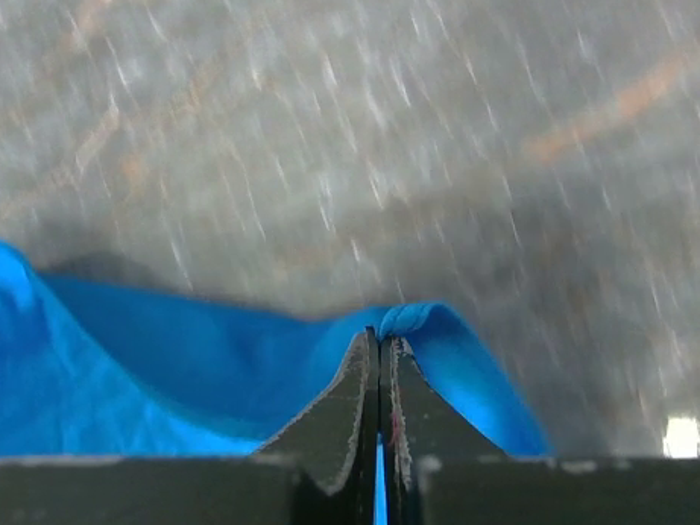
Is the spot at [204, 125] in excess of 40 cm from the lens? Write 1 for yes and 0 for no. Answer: 0
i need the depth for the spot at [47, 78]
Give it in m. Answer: About 0.318 m.
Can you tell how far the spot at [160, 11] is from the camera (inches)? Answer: Close to 11.4 in.
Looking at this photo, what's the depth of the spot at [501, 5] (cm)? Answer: Estimated at 22.1 cm.
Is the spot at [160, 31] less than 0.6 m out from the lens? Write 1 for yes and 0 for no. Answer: 1
